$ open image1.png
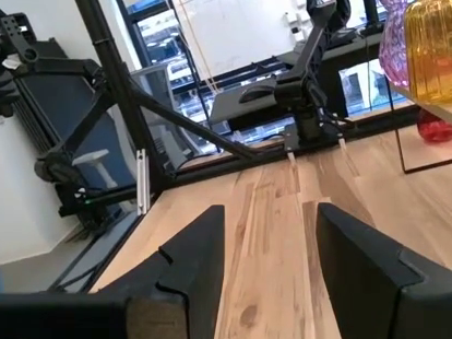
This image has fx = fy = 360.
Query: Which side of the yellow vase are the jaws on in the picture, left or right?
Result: left
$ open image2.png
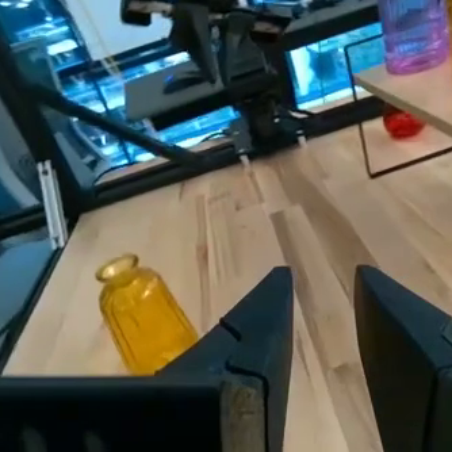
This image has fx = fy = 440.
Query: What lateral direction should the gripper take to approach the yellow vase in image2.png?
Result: left
